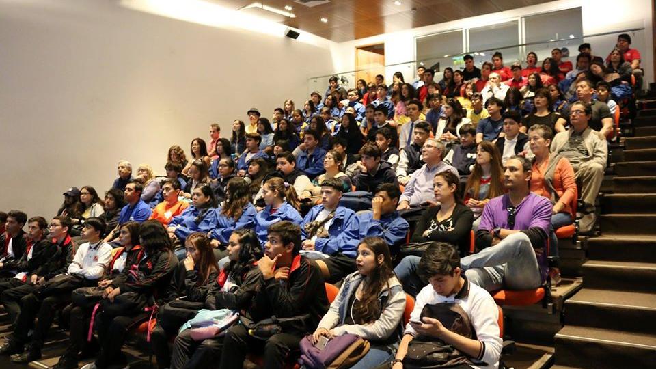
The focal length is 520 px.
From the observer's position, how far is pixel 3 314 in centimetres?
592

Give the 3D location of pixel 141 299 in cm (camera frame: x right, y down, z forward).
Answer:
(-148, 91, 411)

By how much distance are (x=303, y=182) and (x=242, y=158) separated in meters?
2.16

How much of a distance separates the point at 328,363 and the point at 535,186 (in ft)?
7.78

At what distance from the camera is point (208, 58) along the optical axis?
10.2 meters

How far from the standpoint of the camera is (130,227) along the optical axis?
454 centimetres

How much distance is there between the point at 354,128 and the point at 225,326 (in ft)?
14.1

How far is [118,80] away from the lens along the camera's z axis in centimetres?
880

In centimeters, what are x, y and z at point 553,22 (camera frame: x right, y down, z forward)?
(440, -315, 1008)

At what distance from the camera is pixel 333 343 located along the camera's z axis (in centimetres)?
273

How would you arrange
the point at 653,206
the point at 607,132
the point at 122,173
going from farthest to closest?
the point at 122,173 → the point at 607,132 → the point at 653,206

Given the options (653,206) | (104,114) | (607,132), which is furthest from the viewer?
(104,114)

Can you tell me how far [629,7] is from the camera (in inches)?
370

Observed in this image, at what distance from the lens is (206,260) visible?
4066 mm

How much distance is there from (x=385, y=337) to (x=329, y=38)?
10989mm

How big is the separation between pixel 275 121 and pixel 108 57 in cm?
299

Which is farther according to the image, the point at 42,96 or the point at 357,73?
the point at 357,73

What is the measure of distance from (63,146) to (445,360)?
7531 mm

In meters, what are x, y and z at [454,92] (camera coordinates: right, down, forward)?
(2.18, -1.59, 8.95)

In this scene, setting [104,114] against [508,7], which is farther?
[508,7]

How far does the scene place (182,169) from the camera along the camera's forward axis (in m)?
7.68

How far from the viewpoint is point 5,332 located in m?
5.40

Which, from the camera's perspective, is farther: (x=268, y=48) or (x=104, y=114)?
(x=268, y=48)
